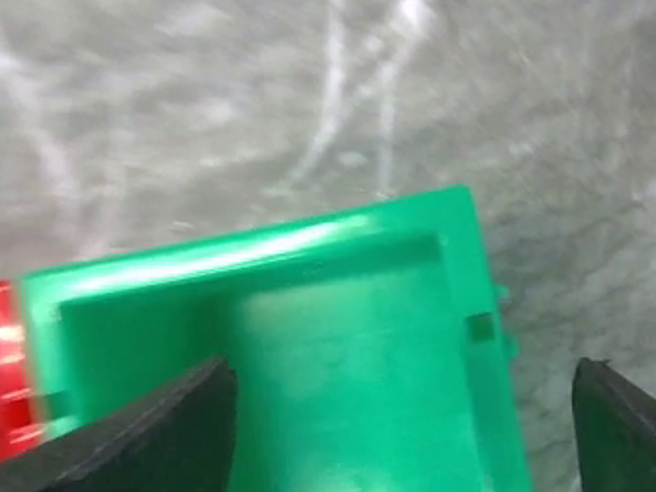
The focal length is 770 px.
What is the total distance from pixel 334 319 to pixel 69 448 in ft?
0.561

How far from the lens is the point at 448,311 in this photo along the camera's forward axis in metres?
0.258

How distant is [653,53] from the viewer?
249 mm

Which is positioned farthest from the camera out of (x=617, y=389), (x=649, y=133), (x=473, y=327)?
(x=649, y=133)

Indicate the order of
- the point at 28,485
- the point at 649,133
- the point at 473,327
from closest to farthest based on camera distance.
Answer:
1. the point at 28,485
2. the point at 473,327
3. the point at 649,133

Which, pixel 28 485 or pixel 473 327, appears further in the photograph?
pixel 473 327

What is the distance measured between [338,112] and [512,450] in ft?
0.457

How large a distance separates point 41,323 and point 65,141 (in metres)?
0.108

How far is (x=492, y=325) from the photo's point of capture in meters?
0.182

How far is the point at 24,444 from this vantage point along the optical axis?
208 mm

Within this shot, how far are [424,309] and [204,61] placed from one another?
0.118 metres

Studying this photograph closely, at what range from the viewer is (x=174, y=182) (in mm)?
286

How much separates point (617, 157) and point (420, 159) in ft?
0.220

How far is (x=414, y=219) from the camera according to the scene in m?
0.186

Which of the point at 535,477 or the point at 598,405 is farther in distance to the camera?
the point at 535,477

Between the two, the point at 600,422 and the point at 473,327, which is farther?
the point at 473,327

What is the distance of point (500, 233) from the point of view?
25.9cm

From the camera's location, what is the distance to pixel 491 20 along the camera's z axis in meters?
0.262

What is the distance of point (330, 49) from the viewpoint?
274 mm

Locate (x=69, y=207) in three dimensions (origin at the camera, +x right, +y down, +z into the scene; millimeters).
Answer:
(-93, -13, 295)

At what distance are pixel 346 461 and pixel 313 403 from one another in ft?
0.077

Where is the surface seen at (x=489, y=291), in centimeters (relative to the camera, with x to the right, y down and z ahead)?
(3.9, 1.1, 18.2)

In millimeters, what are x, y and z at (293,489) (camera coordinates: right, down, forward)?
(-12, 86, 270)
